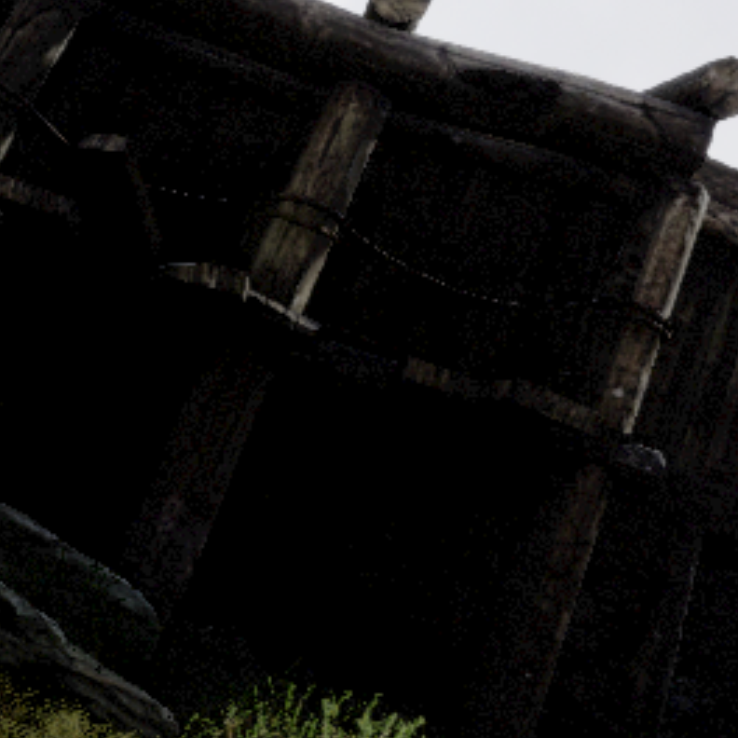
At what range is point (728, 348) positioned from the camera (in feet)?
28.8

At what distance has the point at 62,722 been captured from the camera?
3.82 metres

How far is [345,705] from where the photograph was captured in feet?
21.6

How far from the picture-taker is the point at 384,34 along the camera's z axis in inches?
243

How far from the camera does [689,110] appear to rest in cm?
650

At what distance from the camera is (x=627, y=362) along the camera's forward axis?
6120 mm

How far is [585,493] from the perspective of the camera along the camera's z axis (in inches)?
234

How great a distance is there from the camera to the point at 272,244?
5.88 m
